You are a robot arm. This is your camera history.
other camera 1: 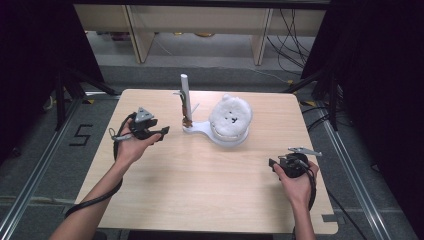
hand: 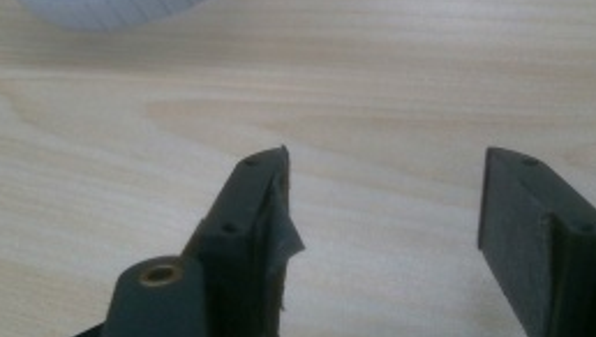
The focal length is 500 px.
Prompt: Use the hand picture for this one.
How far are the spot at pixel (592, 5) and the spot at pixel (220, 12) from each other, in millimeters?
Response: 138 millimeters

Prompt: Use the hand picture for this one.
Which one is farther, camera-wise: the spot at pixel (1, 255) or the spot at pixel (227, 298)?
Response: the spot at pixel (1, 255)

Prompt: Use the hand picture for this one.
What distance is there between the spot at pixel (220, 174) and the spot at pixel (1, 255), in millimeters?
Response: 79 millimeters

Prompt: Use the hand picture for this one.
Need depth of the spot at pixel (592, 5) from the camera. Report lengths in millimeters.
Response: 158 millimeters

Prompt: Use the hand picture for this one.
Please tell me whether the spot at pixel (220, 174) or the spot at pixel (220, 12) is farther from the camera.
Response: the spot at pixel (220, 12)

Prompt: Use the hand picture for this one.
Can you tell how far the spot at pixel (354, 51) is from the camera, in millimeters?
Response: 175 millimeters

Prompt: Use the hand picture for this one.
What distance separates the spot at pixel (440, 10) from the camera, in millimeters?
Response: 174 millimeters

